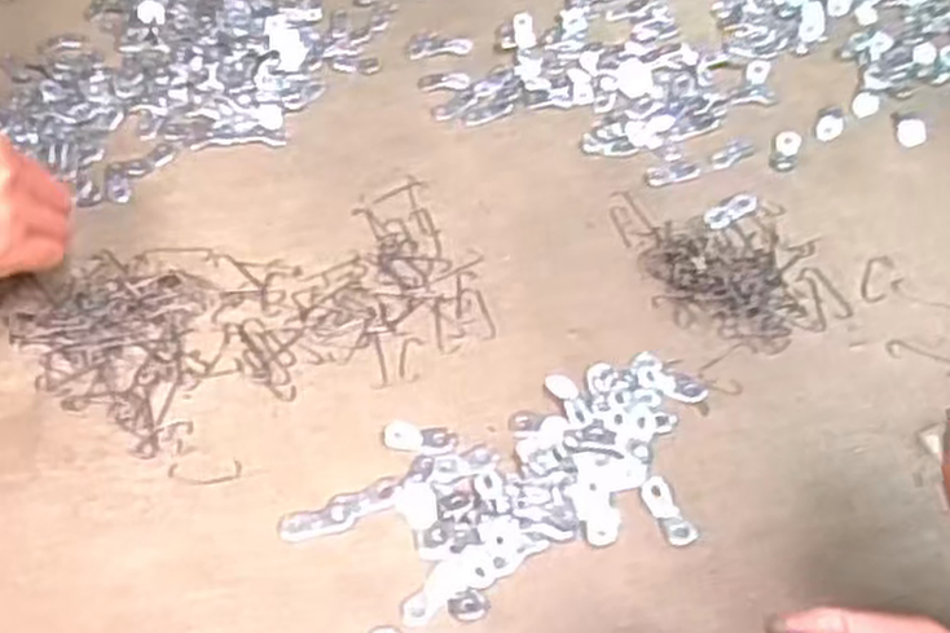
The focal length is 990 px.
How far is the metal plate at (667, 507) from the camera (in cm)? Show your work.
Edges: (646, 479), (688, 545)
Actual size ≈ 4.0 cm
Size in pixels = sqrt((688 - 646)^2 + (545 - 479)^2) = 78 px
Distance from the camera = focal length * actual size / size in pixels = 990 * 4.0 / 78 = 50.8 cm
